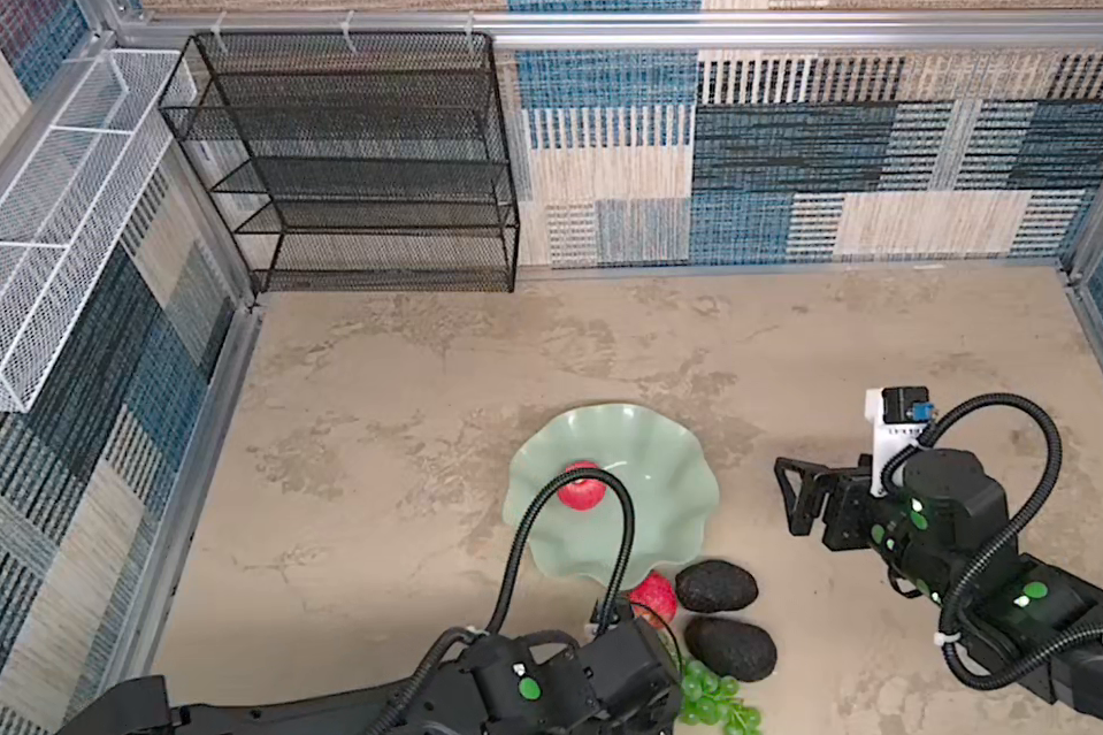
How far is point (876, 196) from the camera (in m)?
1.198
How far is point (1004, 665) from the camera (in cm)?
59.1
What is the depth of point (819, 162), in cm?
114.9
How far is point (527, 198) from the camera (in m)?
1.175
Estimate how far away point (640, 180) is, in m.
1.156
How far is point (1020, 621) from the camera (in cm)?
59.1
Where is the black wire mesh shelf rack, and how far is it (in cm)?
(351, 160), 112.7 cm
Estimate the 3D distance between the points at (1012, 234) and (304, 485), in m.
1.006
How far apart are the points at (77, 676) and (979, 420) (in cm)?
90.6
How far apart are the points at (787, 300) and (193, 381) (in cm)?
79.8
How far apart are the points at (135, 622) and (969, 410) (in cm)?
91.5
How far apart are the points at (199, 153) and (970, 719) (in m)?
1.094
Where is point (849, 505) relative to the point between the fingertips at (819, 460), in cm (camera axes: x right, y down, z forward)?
0.3, 2.5, -10.4
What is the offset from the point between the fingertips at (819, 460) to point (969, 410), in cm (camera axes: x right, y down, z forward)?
9.0, -5.7, -13.6
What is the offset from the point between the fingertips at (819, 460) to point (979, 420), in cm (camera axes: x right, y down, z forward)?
9.9, -4.8, -13.4
